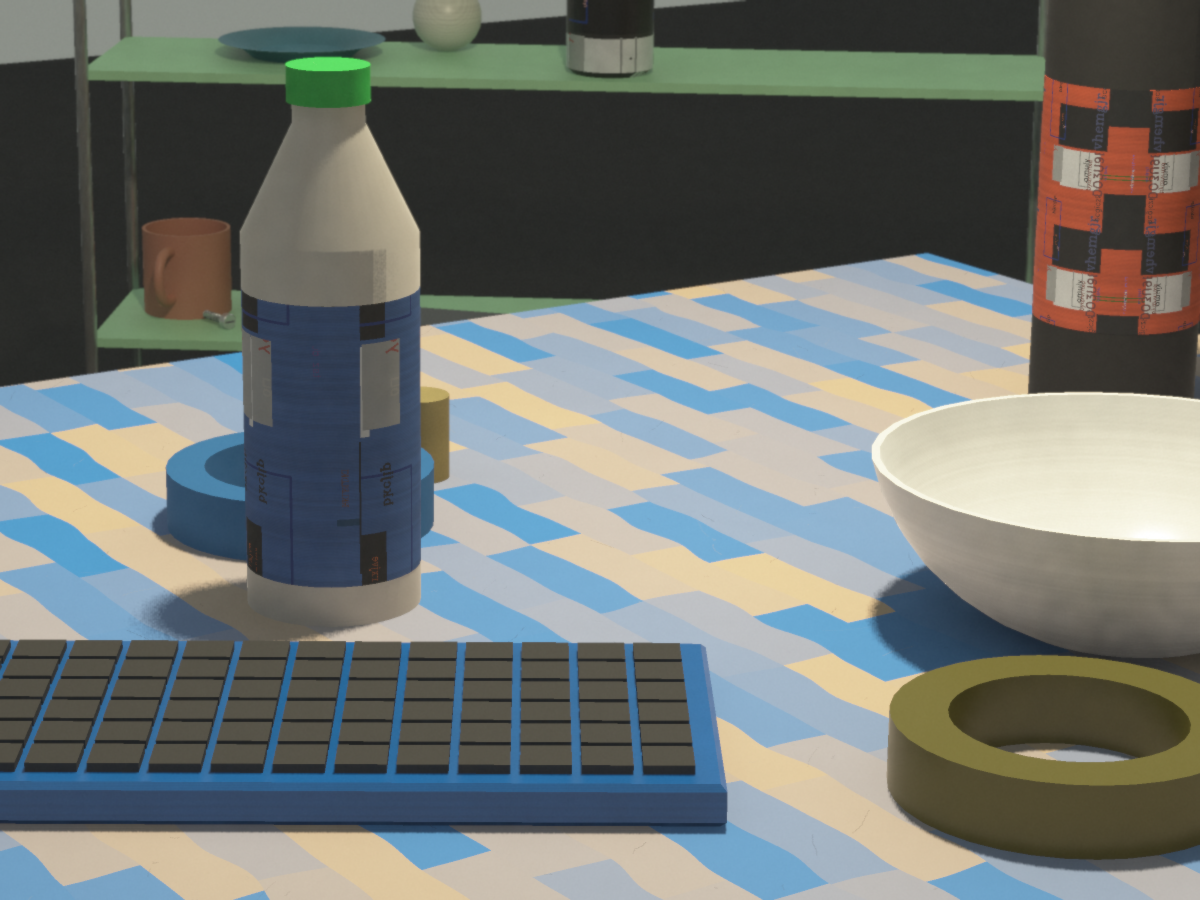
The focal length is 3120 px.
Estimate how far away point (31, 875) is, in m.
0.918
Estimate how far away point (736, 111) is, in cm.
564.7
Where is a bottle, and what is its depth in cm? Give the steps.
Pixel: (331, 367)
Edges: (328, 57), (332, 626)
Span in the image = √((332 - 328)² + (626 - 57)²) = 569 px
True span ≈ 20.4 cm
Distance = focal length · true span / span in the image = 3120 · 20.4 / 569 = 111.9 cm
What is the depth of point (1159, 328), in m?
1.399
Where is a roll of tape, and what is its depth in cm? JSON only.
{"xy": [1046, 791], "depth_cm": 93.5}
